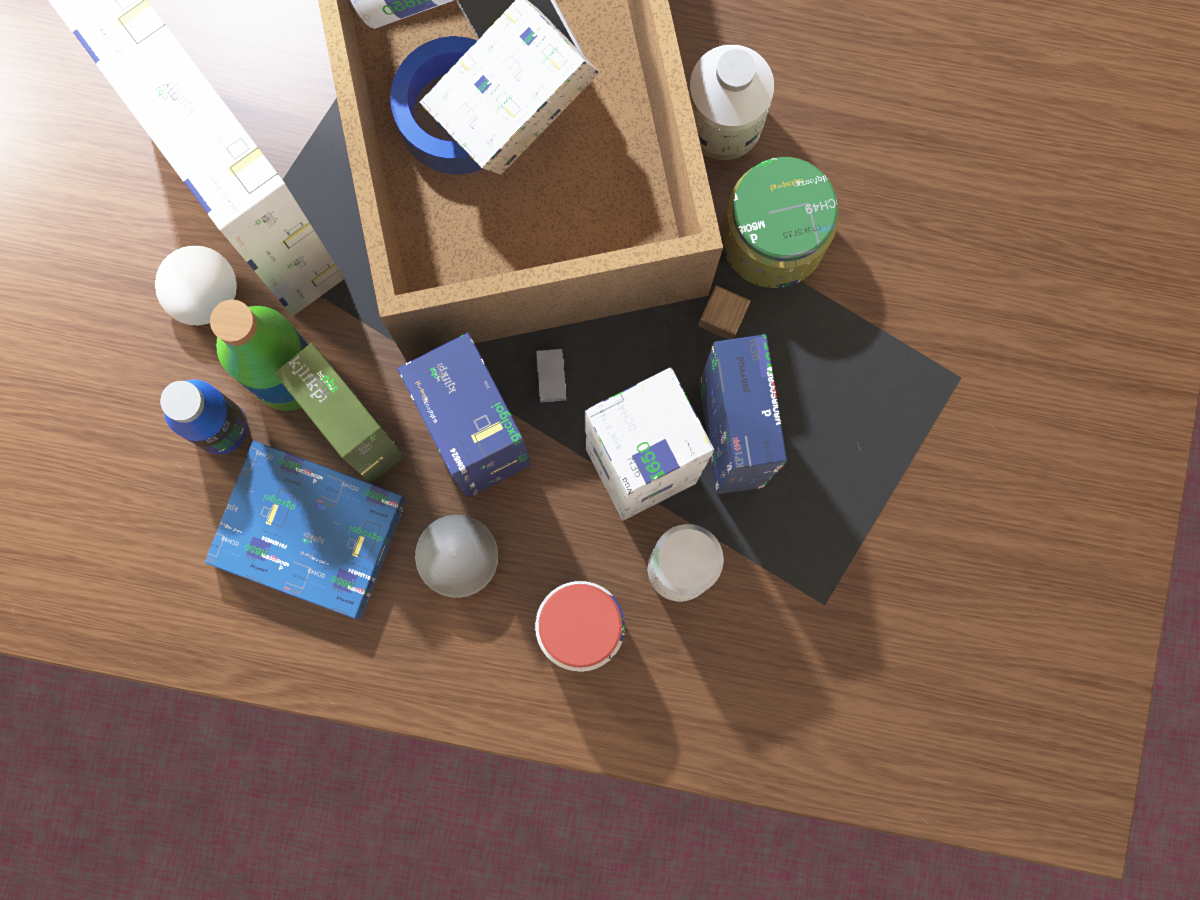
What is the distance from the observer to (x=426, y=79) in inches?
58.71

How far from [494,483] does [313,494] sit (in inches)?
5.83

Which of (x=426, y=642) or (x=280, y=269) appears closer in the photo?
(x=280, y=269)

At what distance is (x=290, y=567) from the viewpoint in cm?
141.4

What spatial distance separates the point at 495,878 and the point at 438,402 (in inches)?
44.59

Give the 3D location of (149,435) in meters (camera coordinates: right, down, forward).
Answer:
(-0.374, -0.012, 1.467)

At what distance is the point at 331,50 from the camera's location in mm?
1332

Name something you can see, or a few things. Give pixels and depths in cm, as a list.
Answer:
- bottle (204, 416): 134.9 cm

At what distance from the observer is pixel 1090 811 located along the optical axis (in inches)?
56.37

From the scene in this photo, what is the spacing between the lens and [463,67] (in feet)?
4.46

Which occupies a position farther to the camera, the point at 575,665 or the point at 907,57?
the point at 907,57

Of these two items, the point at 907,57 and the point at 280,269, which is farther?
the point at 907,57

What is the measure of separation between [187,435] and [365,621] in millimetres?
215

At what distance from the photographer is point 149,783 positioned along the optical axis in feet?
7.48

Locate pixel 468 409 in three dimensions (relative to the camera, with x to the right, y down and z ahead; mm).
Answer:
(-97, -30, 1298)

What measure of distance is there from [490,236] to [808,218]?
0.898 ft

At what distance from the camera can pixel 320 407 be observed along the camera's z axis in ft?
4.25

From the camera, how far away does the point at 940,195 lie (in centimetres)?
149.5
